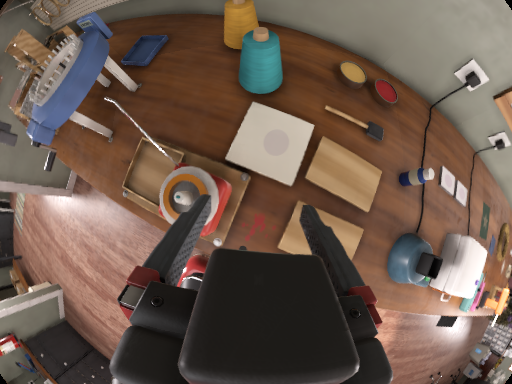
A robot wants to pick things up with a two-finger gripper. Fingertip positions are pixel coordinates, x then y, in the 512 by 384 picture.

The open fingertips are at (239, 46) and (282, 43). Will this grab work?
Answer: Yes

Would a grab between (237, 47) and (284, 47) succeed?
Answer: Yes

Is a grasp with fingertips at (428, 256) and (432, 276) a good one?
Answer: No

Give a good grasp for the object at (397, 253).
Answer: [[425, 279], [435, 253]]

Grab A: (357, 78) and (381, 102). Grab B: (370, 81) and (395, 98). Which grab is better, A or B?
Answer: B

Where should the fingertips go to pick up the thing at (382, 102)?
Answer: [[370, 82], [393, 107]]

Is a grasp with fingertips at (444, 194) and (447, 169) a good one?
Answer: Yes

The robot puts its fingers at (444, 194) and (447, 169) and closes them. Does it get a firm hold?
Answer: Yes

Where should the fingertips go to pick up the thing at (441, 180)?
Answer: [[442, 193], [446, 167]]

